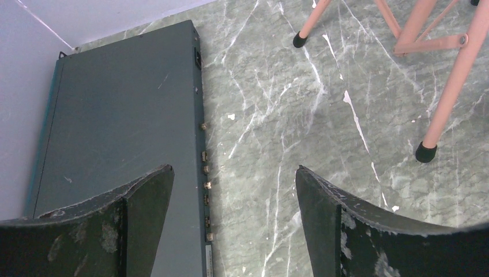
Euclidean distance to the pink tube-legged tripod from fingertips (meters): 0.23
